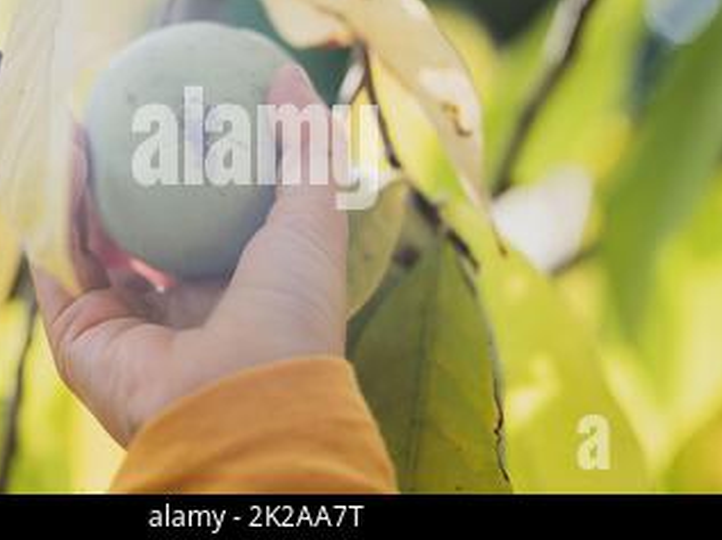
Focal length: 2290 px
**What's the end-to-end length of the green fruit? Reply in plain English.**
Around 7.6 cm, longest side.

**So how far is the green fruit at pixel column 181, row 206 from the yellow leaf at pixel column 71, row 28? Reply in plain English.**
About 6.4 cm.

